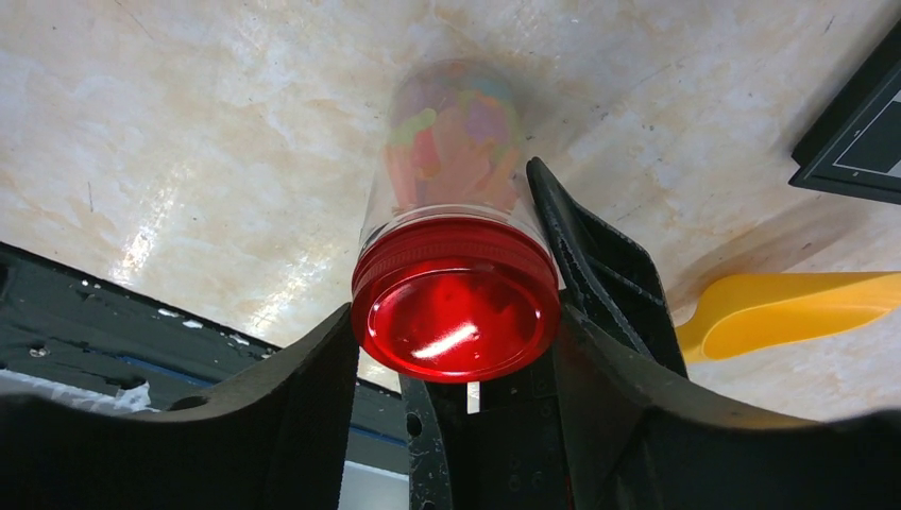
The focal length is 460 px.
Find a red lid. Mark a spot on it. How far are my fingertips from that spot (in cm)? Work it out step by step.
Where the fingertips would meet: at (458, 315), depth ≈ 14.9 cm
Red lid: at (455, 312), depth ≈ 13.1 cm
Forward = object depth − fingertip depth = 13.1 − 14.9 = -1.8 cm
Right of the fingertips ≈ -0.1 cm
Down from the fingertips ≈ -0.3 cm
Distance = √(forward² + right² + down²) = √((-1.8)² + (-0.1)² + (-0.3)²) = 1.8 cm
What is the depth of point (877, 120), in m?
0.221
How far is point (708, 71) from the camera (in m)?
0.218
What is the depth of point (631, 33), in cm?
20.3
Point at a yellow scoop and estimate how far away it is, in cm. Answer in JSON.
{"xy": [761, 310], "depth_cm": 29.8}
